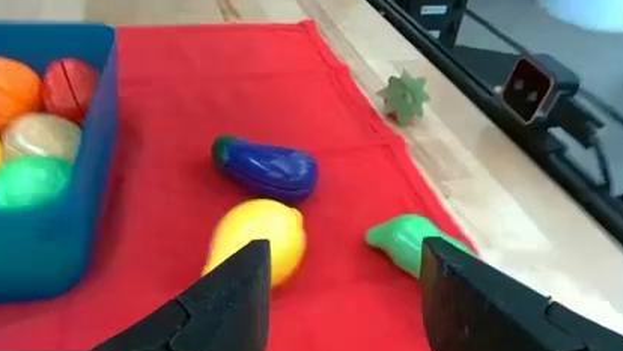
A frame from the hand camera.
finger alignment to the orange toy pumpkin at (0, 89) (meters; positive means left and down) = [0.195, -0.006]
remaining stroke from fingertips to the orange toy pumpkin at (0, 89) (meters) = 0.200
